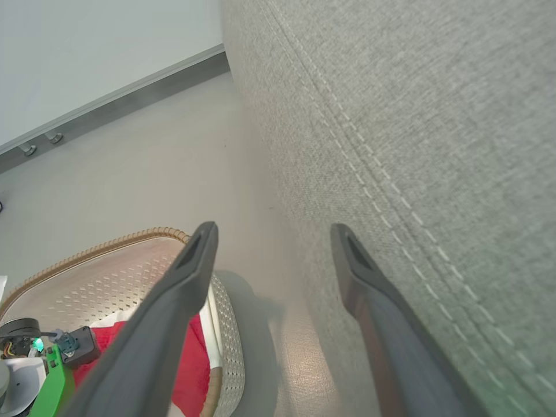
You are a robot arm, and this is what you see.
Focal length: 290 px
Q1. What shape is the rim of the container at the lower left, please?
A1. Its rim is curved, with rounded corners.

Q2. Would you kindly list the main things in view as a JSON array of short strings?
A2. ["gripper fingers", "grey fabric-covered furniture", "basket", "red cloth", "green object", "white panel", "floor"]

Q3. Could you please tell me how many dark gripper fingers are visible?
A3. Two fingers

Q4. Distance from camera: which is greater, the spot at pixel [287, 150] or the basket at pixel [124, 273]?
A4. I'd go with the basket at pixel [124, 273].

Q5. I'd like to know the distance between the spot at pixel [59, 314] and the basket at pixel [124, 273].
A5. Best guess: 11.3 centimetres.

